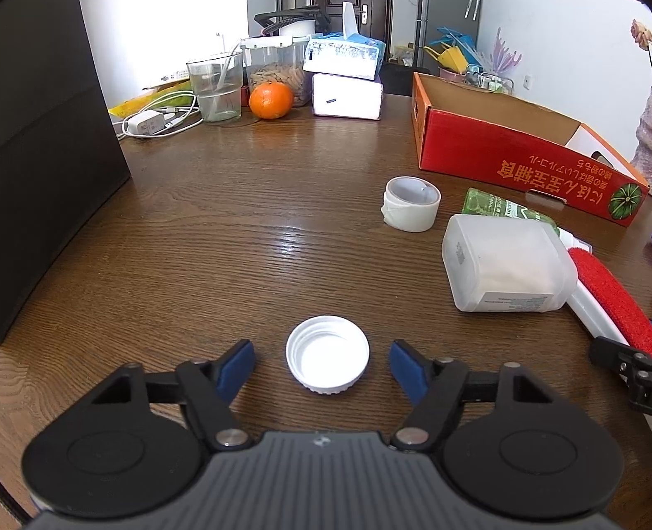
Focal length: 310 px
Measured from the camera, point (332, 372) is 14.4 centimeters away.
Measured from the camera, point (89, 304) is 18.0 centimeters away.
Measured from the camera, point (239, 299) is 18.8 centimeters away.
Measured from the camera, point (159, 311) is 17.9 centimeters away.
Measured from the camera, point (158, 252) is 21.8 centimeters away.
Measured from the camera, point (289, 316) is 18.0 centimeters away.
